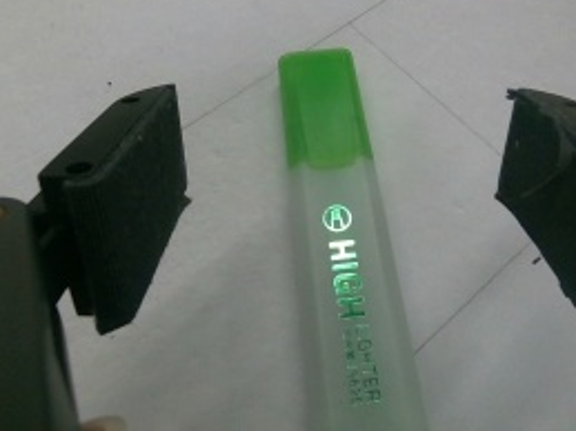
* **estimated width of the green cap:** 2.3 centimetres.
* **more distant of the green highlighter / the green cap:** The green cap.
